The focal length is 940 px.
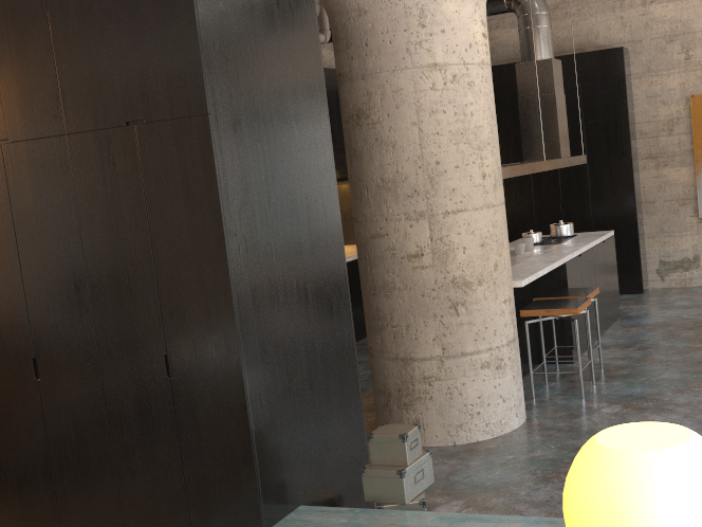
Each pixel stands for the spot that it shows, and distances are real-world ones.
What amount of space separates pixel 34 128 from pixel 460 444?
3.45 meters

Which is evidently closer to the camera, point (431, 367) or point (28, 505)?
point (28, 505)

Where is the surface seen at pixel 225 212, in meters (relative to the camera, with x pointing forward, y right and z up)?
(3.80, -0.50, 0.21)

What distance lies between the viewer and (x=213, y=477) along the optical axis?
3.99m

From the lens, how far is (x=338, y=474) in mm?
4501

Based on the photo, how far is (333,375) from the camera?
14.8 feet

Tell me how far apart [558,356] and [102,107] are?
17.4ft

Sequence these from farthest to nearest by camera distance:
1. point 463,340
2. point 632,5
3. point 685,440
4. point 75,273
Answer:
point 632,5
point 463,340
point 75,273
point 685,440

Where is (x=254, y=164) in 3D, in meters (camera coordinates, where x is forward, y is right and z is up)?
(4.01, -0.41, 0.42)

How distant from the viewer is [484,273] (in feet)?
20.4

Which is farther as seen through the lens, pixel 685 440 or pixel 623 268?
pixel 623 268

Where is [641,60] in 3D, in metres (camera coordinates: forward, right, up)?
(11.37, 3.59, 2.51)

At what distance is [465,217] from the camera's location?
6.14m

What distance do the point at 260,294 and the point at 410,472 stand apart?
39.4 inches

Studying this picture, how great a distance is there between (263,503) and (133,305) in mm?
993

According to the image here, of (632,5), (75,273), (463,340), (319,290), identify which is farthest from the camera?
(632,5)

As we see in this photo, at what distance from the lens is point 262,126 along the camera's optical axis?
13.4 ft

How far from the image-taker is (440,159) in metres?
6.07

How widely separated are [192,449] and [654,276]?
29.2 ft

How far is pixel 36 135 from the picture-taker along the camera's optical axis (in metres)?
4.15

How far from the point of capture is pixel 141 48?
3.84 m

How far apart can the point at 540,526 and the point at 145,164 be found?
2144 millimetres

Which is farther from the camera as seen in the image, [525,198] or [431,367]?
[525,198]
